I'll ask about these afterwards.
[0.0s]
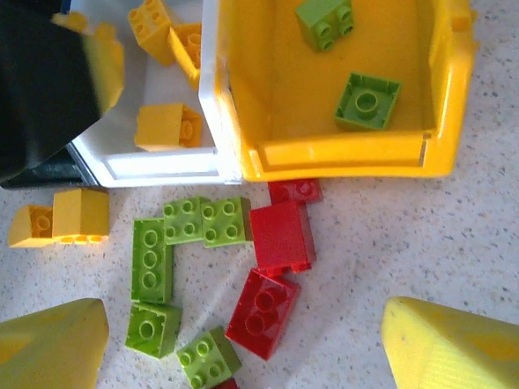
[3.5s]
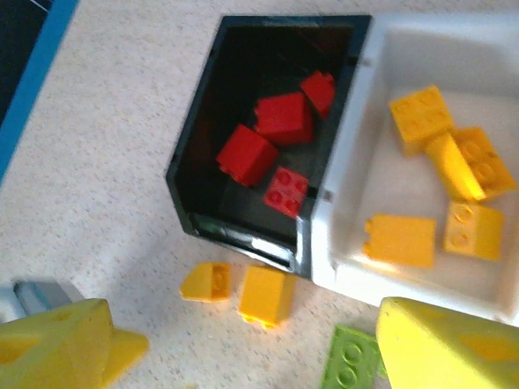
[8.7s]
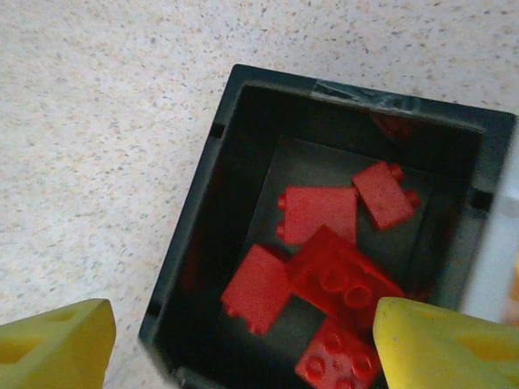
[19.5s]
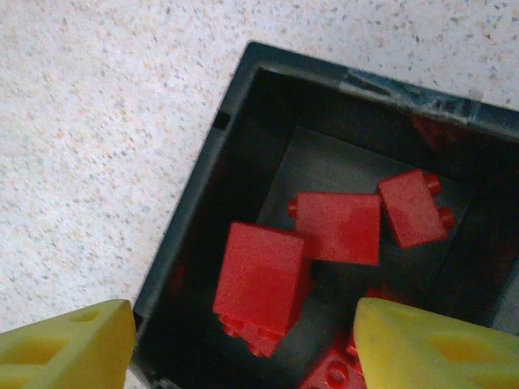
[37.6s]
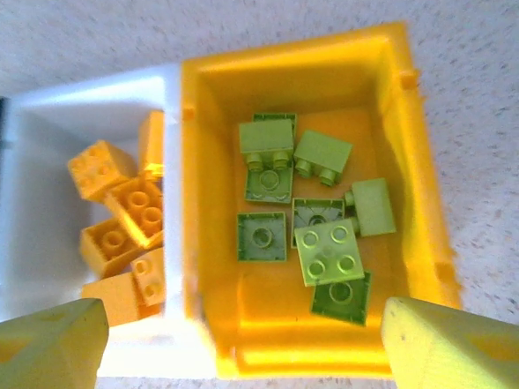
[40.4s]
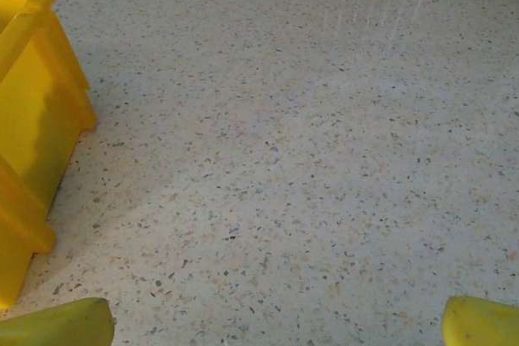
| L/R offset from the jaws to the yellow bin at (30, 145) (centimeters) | left by 12.0 |
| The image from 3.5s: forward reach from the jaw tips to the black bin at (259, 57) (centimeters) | 25.7 |
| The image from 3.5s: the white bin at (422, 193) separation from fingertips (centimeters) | 21.2 |
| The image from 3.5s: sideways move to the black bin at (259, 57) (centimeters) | right by 1.6 |
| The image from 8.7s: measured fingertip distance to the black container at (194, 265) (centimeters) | 8.5 |
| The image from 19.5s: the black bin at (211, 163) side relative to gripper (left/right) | left |
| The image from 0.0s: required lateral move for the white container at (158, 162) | left |
